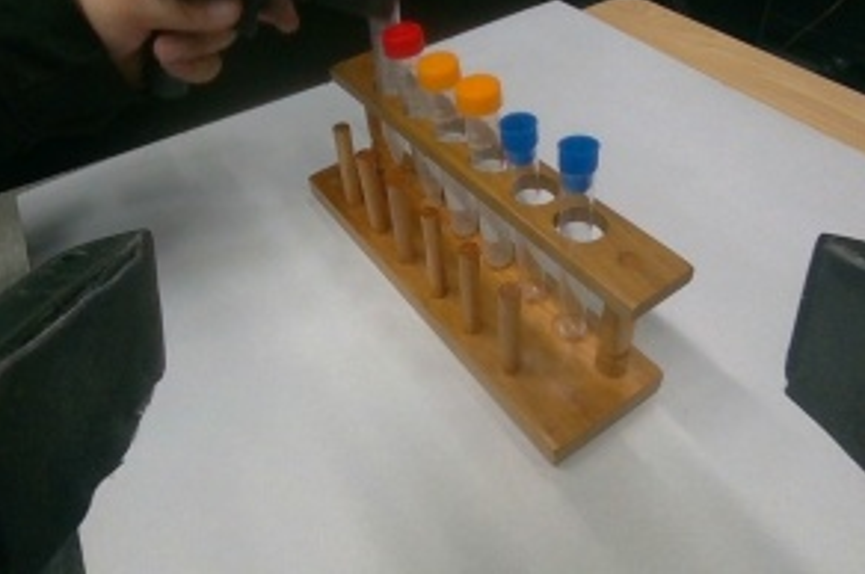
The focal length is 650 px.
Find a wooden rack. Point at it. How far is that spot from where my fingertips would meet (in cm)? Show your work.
Where the fingertips would meet: at (458, 266), depth ≈ 11.2 cm
Wooden rack: at (564, 386), depth ≈ 29.7 cm
Forward = object depth - fingertip depth = 29.7 - 11.2 = 18.5 cm
Right of the fingertips ≈ 6.4 cm
Down from the fingertips ≈ 6.9 cm
Total distance = √(forward² + right² + down²) = √(18.5² + 6.4² + 6.9²) = 20.8 cm
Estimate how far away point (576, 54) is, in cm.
54.7
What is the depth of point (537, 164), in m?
0.30
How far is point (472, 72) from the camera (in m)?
0.54
